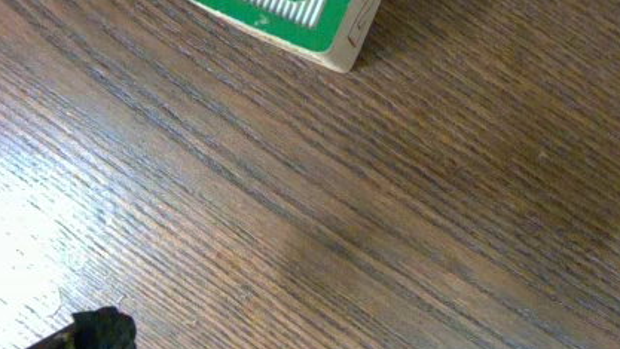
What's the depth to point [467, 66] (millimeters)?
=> From the viewpoint of this photo, point [467, 66] is 110 millimeters away.
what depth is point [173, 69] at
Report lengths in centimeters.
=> Point [173, 69] is at a depth of 12.6 centimeters.
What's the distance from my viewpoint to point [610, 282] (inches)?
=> The estimated depth of point [610, 282] from the camera is 4.2 inches.
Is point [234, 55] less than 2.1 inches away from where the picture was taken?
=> no
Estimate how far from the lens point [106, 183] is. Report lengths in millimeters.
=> In camera coordinates, point [106, 183] has a depth of 133 millimeters.
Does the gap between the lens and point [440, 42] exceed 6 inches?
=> no
